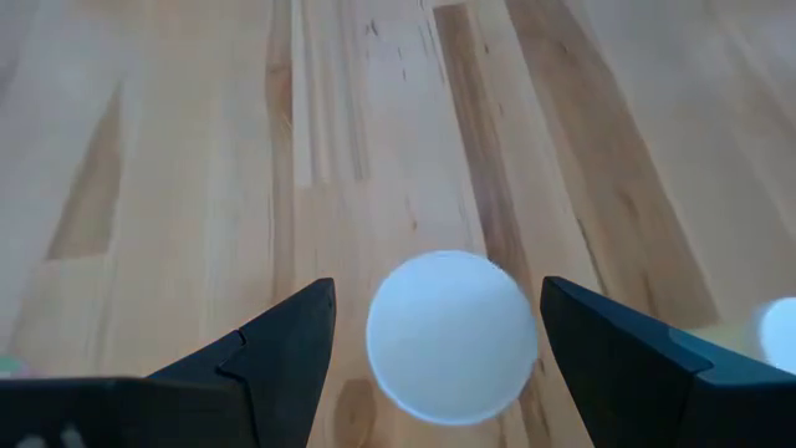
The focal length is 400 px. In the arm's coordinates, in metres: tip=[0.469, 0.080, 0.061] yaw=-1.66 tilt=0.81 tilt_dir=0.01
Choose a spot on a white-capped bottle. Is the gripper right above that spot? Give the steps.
White-capped bottle: pixel (450, 336)
Where the gripper would land: (445, 294)
Gap right in the image ≈ 0.000 m
Gap up in the image ≈ -0.011 m
Image right, in the arm's axes = (cos(yaw), sin(yaw)) = (cos(-1.66), sin(-1.66)) = (-0.089, -0.996)
Image up, in the arm's axes = (-sin(yaw), cos(yaw)) = (0.996, -0.089)
Move = gap right × image right + gap up × image up = 0.000 × (-0.089, -0.996) + (-0.011) × (0.996, -0.089) = (-0.011, 0.001) m
New position = tip + move = (0.469, 0.080) + (-0.011, 0.001) = (0.458, 0.081) m
Distance to move = √((-0.011)² + 0.001²) = 0.011 m
Lined up (within 0.02 m)? 0.011 < 0.02, so yes
